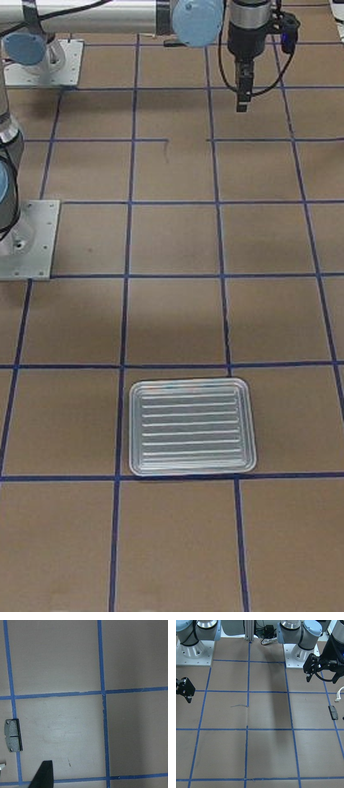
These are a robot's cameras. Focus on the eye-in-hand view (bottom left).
The block seen at (13, 735) sits 49.8 centimetres from the camera.
Side to side, the width of the block seen at (13, 735) is about 4.1 centimetres.
The longest measurement of the block seen at (13, 735) is around 9.0 centimetres.
